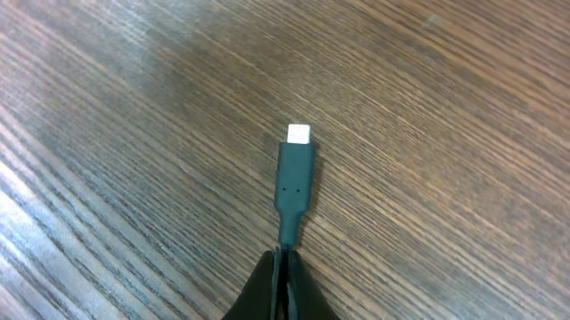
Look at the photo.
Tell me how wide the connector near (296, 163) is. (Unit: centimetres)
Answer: 1.2 cm
